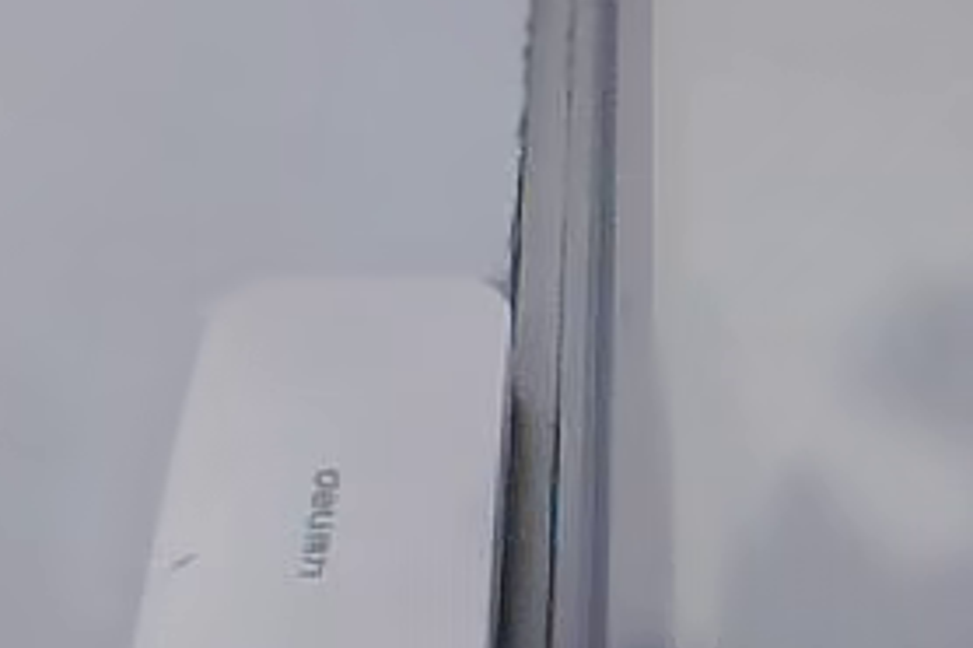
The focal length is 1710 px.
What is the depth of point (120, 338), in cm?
38.3
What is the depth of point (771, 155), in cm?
42.0
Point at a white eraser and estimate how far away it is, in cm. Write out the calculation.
Location: (337, 474)
Edge pixels: (149, 583), (495, 604)
Span in pixels = √((495 − 149)² + (604 − 583)²) = 347 px
Physical span ≈ 6.0 cm
Depth = focal length × physical span ÷ span in pixels = 1710 × 6.0 ÷ 347 = 29.6 cm
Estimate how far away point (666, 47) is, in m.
0.444
